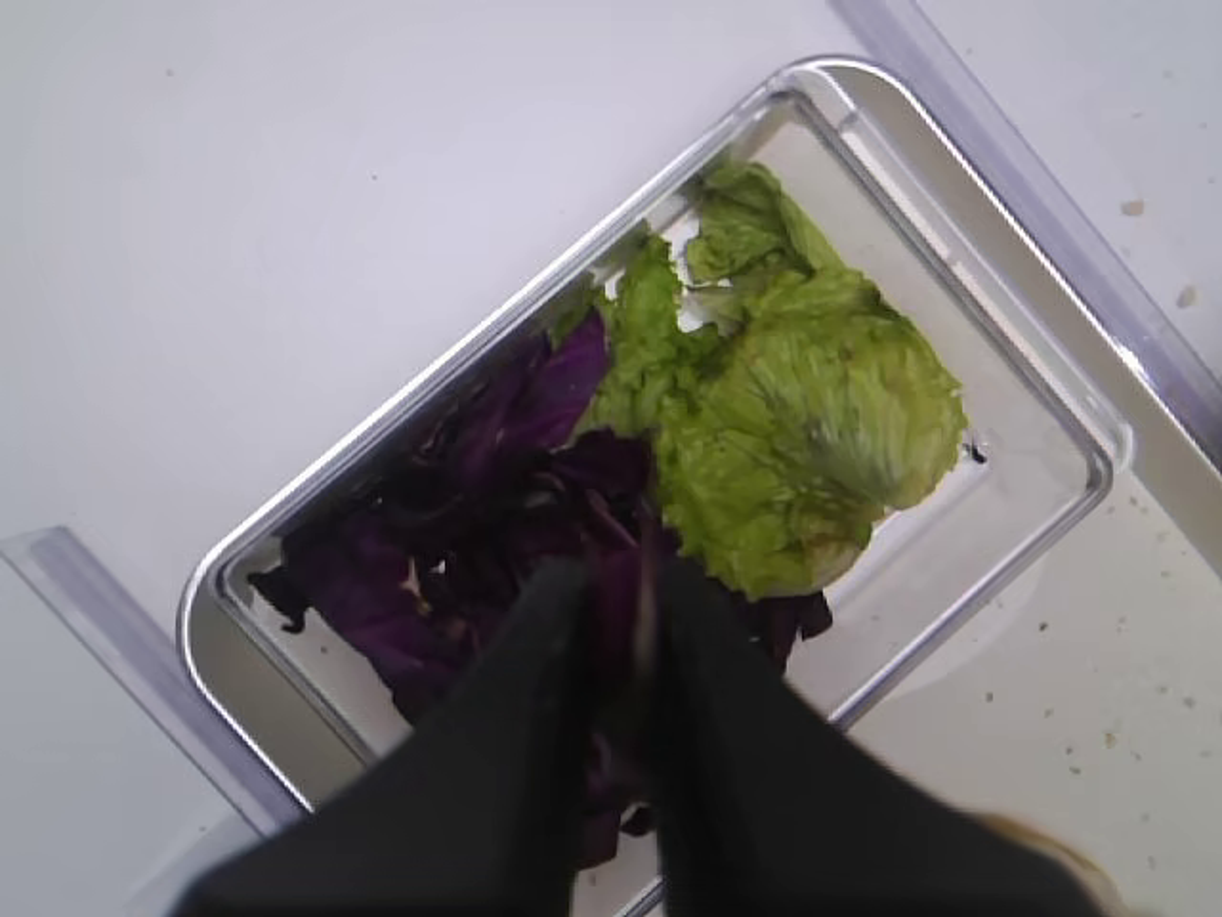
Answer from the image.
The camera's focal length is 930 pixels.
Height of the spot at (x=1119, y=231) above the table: 0 mm
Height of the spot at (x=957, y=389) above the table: 22 mm
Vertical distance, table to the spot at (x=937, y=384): 23 mm
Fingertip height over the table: 156 mm
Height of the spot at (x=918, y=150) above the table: 18 mm
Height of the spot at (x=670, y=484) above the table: 23 mm
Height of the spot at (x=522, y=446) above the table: 18 mm
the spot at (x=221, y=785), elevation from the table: 0 mm
